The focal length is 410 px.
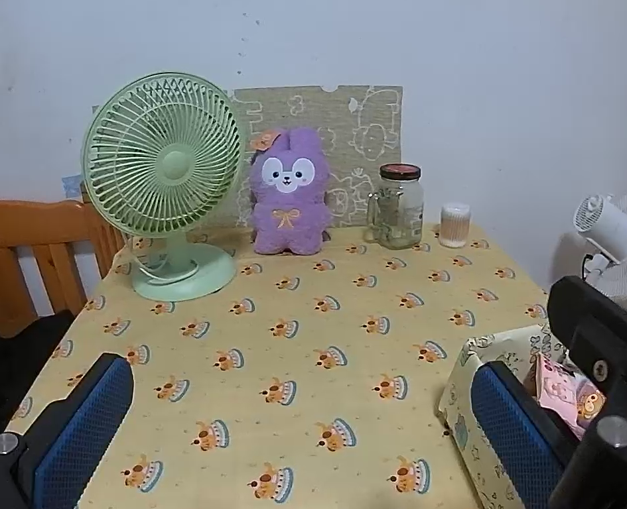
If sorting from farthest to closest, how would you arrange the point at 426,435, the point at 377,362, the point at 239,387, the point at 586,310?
the point at 377,362
the point at 239,387
the point at 426,435
the point at 586,310

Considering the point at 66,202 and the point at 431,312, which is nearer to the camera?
the point at 431,312

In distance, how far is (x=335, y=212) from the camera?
81.7 centimetres

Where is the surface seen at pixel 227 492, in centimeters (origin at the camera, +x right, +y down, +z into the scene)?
(-7.1, 20.3, 30.0)

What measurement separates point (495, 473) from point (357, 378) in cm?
20.5

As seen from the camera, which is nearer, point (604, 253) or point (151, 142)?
point (151, 142)

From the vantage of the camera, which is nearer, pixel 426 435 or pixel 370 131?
pixel 426 435

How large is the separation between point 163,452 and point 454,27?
0.828 meters

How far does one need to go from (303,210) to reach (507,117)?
482mm

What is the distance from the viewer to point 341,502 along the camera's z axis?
29.1 cm

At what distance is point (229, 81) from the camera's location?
688 mm

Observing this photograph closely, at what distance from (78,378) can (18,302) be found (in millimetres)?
579

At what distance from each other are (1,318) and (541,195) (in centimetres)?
135.3

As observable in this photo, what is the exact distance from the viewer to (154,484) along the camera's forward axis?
0.301 meters

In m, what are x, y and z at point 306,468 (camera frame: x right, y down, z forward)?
(-0.005, 0.188, 0.325)

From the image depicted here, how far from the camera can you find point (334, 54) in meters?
0.687

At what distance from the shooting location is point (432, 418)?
14.61 inches

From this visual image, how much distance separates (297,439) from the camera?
1.167ft

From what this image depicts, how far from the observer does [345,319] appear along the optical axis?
1.760ft

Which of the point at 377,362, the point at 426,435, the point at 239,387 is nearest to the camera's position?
the point at 426,435

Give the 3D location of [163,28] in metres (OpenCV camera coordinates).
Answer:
(-0.271, -0.411, 0.627)

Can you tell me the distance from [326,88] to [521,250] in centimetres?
59.1

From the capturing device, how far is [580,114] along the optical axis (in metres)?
0.765
